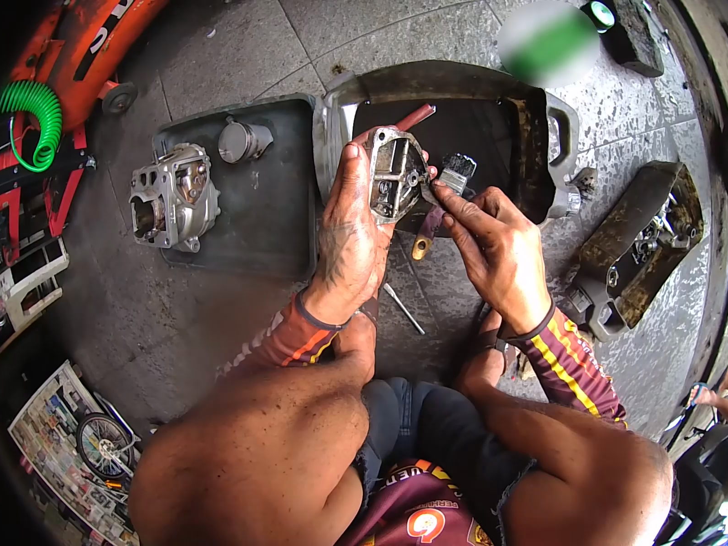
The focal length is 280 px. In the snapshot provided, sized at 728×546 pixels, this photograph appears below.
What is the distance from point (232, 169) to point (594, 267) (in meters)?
0.597

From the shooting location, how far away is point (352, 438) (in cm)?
17.4

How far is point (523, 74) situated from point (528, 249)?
313 mm

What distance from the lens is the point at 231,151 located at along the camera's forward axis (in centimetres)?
36.4

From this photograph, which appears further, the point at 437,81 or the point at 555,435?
the point at 437,81

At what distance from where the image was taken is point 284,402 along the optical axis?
0.546ft

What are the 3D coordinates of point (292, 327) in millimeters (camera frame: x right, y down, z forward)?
(-65, 48, 242)

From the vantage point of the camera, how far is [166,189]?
0.997 feet

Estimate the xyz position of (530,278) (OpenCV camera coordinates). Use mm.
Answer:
(141, 5, 209)

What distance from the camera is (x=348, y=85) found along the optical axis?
28.6 cm

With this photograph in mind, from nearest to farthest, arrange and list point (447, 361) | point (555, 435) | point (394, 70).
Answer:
point (555, 435) → point (394, 70) → point (447, 361)

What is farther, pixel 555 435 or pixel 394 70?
pixel 394 70

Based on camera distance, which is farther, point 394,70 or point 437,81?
point 437,81

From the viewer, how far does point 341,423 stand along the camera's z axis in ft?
0.571

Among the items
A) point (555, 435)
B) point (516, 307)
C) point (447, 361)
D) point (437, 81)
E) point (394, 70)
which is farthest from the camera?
point (447, 361)

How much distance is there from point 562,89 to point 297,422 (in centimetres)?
53.1

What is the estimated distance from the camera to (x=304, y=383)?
0.207 metres

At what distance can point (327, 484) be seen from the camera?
127 mm

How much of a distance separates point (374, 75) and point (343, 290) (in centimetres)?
24.9

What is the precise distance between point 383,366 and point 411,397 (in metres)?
0.145

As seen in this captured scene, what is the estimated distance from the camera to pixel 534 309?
0.714 ft

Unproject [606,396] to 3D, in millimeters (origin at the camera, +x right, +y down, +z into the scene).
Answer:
(267, 142, 202)

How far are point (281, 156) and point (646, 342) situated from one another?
2.855 ft
